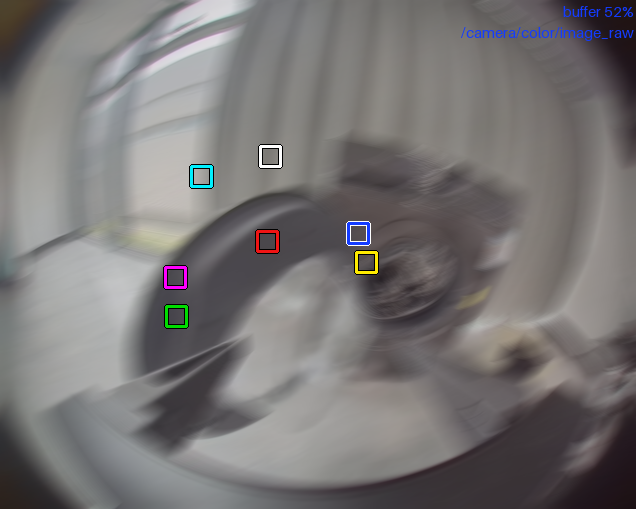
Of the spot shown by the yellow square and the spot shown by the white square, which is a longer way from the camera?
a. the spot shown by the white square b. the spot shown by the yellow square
a

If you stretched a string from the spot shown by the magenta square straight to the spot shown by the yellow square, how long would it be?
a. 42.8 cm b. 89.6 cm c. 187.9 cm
a

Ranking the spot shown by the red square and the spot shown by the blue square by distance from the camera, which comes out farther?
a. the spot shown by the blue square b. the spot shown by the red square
a

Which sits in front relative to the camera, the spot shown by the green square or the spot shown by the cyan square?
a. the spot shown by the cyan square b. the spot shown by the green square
b

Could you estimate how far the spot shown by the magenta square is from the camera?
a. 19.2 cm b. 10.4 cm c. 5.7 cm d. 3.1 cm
b

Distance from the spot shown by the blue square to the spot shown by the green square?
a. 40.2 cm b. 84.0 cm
a

